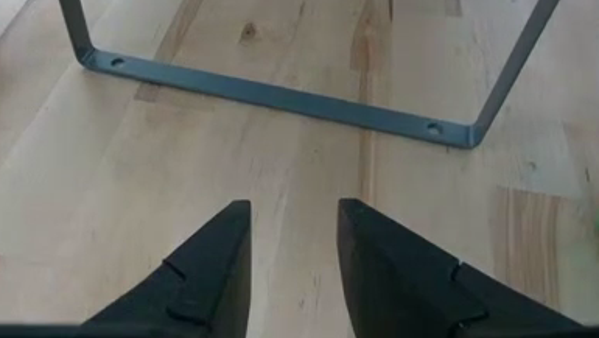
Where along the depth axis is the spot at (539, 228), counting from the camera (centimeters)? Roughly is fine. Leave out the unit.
23
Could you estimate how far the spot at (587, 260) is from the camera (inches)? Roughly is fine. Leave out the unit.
9
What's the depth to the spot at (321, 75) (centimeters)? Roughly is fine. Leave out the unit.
28
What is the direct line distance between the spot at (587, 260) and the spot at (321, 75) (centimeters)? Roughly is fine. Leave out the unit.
15
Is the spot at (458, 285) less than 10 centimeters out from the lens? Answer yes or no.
yes
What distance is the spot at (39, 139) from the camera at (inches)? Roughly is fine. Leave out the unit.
9
